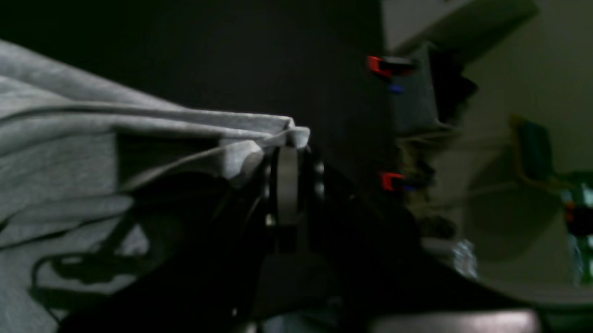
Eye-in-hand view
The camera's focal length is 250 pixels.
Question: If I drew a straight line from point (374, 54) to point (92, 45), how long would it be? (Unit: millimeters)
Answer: Point (374, 54) and point (92, 45) are 461 mm apart.

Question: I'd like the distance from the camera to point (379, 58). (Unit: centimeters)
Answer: The depth of point (379, 58) is 51.0 cm.

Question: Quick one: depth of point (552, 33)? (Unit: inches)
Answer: The distance from the camera to point (552, 33) is 63.5 in.

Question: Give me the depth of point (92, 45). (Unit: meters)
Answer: From the viewpoint of this photo, point (92, 45) is 0.228 m away.

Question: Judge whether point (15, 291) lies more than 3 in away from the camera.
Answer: Yes

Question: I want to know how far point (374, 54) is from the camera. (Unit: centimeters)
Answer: Point (374, 54) has a depth from the camera of 51.3 cm.

